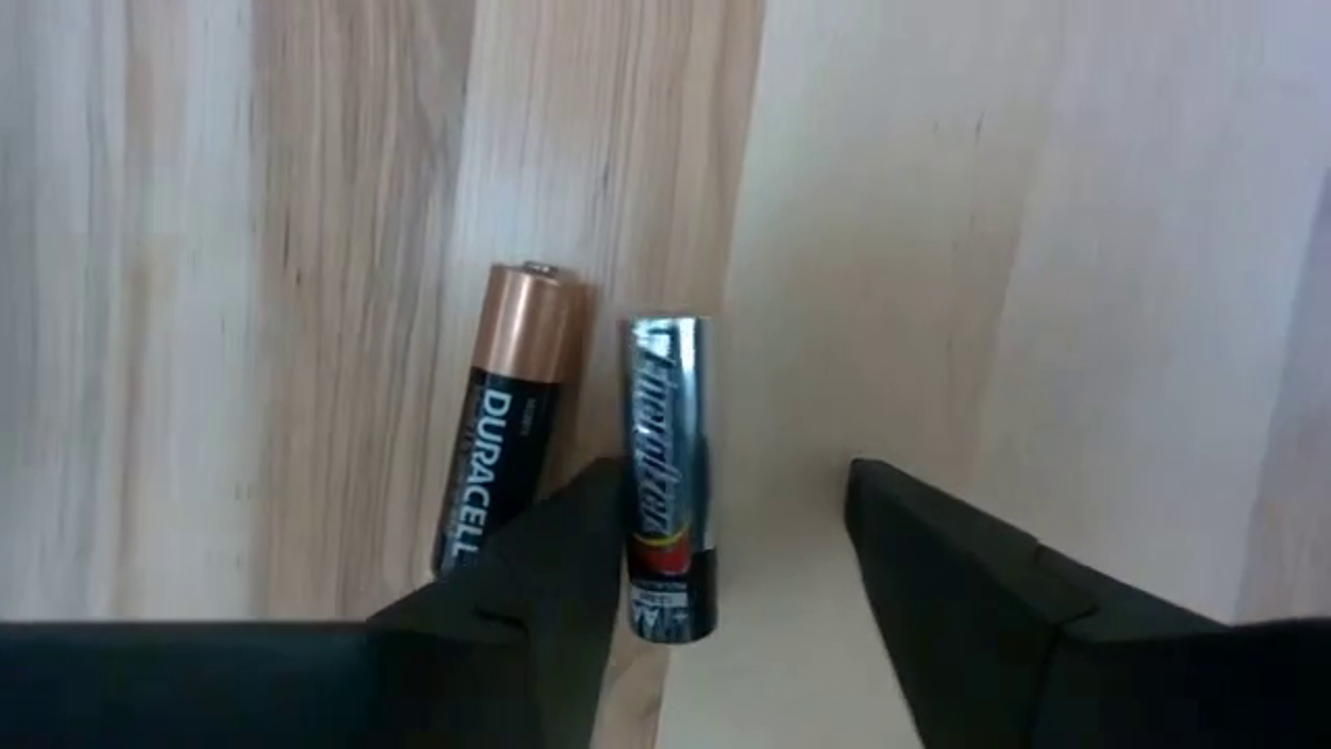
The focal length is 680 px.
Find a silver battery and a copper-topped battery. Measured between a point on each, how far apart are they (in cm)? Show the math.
Silver battery: at (670, 475), depth ≈ 9.3 cm
Copper-topped battery: at (500, 417), depth ≈ 9.4 cm
Gap in the image plane ≈ 2.5 cm
Depth gap = 9.4 - 9.3 = 0.1 cm
Total distance = √(gap in the image plane² + depth gap²) = √(2.5² + 0.1²) = 2.5 cm
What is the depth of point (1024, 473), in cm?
10.3
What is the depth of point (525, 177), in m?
0.10
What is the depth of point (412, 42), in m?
0.10
